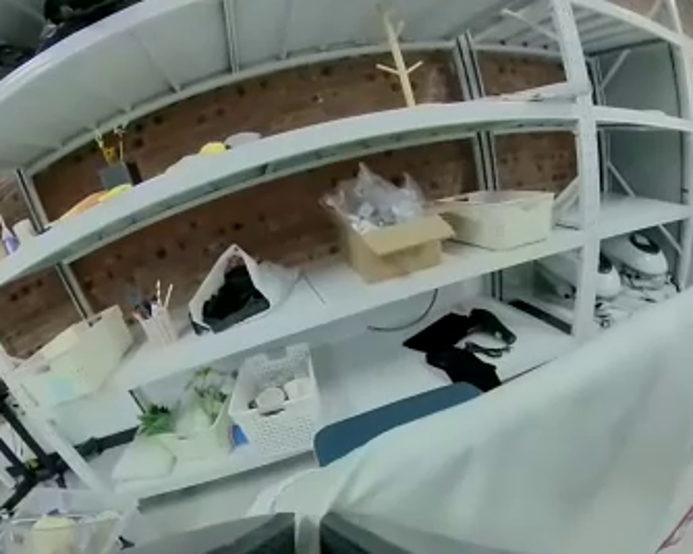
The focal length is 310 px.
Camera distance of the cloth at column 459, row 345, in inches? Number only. 48.1
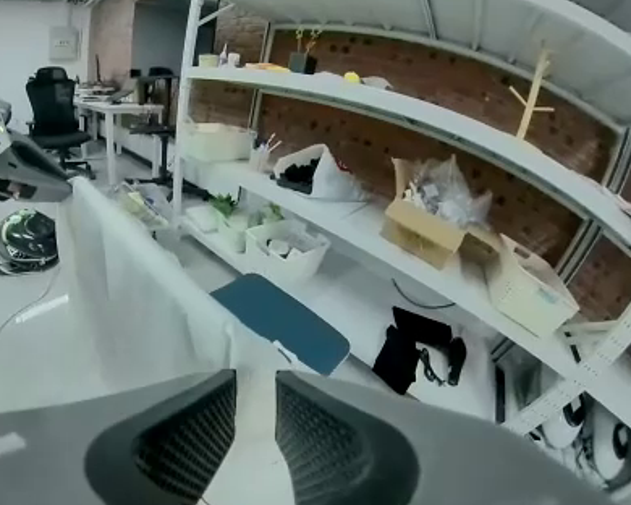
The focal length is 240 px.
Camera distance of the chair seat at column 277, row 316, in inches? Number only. 26.2
